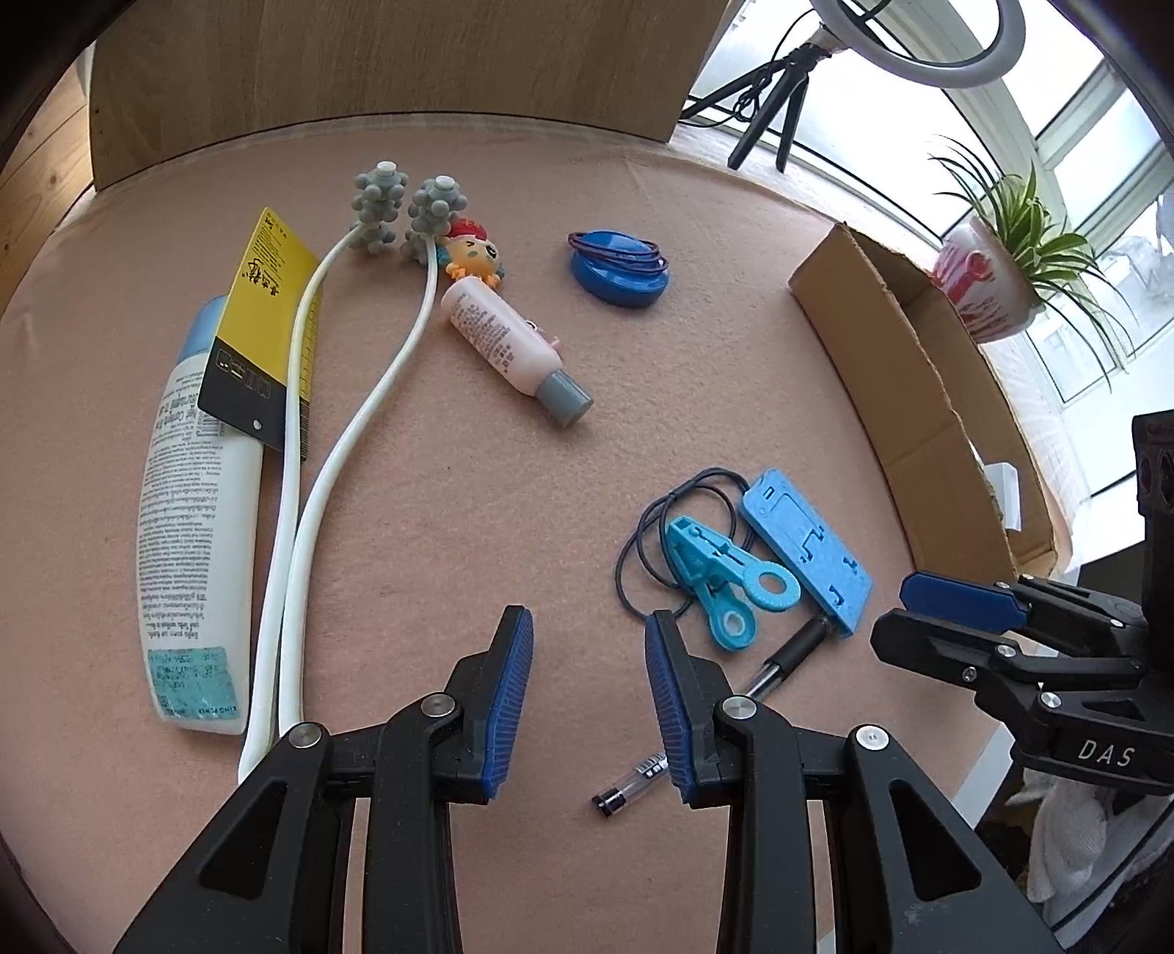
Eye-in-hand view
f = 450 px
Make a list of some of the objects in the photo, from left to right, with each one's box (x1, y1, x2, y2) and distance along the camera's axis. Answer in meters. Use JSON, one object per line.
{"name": "yellow black cardboard tag", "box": [198, 208, 321, 459], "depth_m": 0.104}
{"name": "small toy figurine", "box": [437, 219, 506, 289], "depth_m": 0.163}
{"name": "white lotion tube", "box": [440, 276, 593, 427], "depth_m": 0.153}
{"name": "blue oval case", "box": [571, 230, 670, 308], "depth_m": 0.192}
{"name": "black ballpoint pen", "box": [592, 615, 836, 818], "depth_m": 0.153}
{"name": "teal plastic clip", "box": [666, 516, 801, 650], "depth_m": 0.145}
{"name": "cardboard box", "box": [790, 225, 1057, 584], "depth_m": 0.191}

